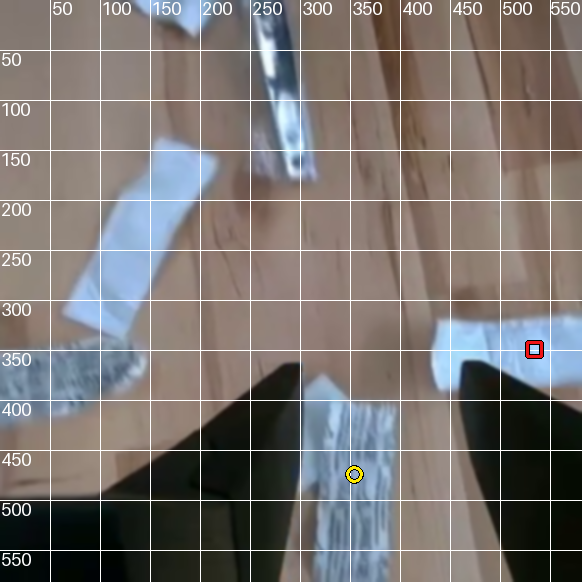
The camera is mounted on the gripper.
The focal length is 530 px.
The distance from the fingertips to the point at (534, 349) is 13 cm.
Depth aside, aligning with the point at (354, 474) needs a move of 0 cm to the left and 8 cm down.
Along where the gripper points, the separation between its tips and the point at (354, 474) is 7 cm.
